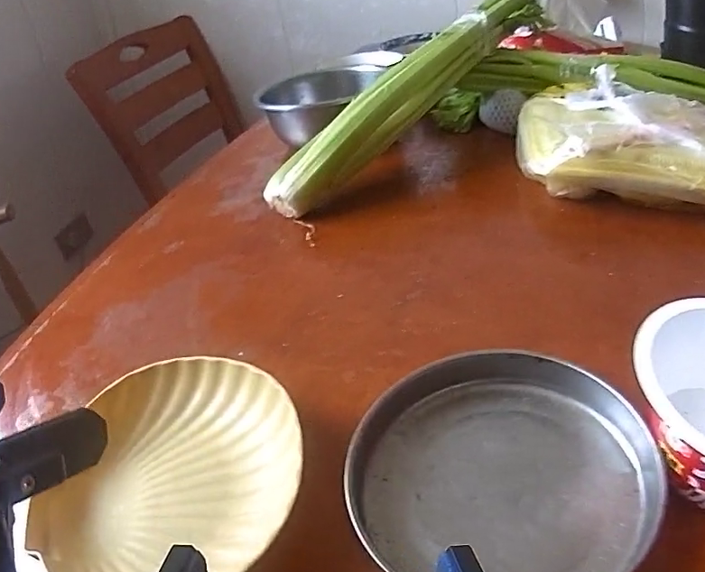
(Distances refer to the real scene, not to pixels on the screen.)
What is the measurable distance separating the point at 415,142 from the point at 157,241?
280 mm

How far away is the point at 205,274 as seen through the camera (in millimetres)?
417

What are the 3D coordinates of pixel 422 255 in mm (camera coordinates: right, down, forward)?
(49, -22, 392)

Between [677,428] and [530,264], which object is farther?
[530,264]

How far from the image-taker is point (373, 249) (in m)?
0.407

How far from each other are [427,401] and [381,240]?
0.175 m

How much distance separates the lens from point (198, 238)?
1.541 ft

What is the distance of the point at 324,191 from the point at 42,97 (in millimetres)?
1014

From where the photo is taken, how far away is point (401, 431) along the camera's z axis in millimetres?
256

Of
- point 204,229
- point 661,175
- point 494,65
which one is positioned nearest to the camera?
point 661,175

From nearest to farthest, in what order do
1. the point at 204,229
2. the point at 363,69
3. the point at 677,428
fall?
the point at 677,428 < the point at 204,229 < the point at 363,69

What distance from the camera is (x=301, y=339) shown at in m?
0.334

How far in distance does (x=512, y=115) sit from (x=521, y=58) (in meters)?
0.071

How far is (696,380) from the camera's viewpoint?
24.6cm

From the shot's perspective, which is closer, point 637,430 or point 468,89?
point 637,430

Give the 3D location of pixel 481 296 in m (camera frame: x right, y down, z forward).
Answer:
(0.081, 0.005, 0.345)

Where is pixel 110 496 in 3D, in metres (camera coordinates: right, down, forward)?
(-0.122, 0.101, 0.246)

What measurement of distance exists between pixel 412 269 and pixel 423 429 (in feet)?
0.475

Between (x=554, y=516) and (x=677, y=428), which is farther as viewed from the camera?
(x=554, y=516)

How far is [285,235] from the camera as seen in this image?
44.8 centimetres

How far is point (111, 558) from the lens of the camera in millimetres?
216

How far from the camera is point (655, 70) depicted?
543 mm

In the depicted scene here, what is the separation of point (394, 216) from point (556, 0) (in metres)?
0.412
